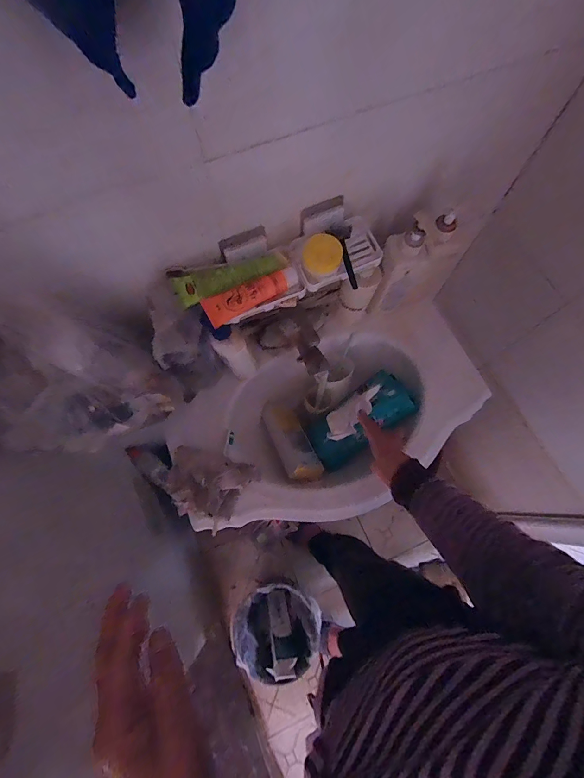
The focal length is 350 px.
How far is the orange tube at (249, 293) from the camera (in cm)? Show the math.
Endpoints: (205, 315), (298, 279)
Actual span ≈ 14.2 cm
Span in the image = √((298 - 205)² + (315 - 279)²) = 100 px
Depth = focal length × actual span / span in the image = 350 × 14.2 / 100 = 49.7 cm
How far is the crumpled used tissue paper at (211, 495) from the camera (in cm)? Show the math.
Endpoints: (172, 459), (238, 499)
Actual span ≈ 13.5 cm
Span in the image = √((238 - 172)² + (499 - 459)²) = 77 px
Depth = focal length × actual span / span in the image = 350 × 13.5 / 77 = 61.4 cm
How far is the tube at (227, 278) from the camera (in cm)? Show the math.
Endpoints: (172, 289), (287, 266)
Actual span ≈ 16.6 cm
Span in the image = √((287 - 172)² + (289 - 266)²) = 117 px
Depth = focal length × actual span / span in the image = 350 × 16.6 / 117 = 49.7 cm
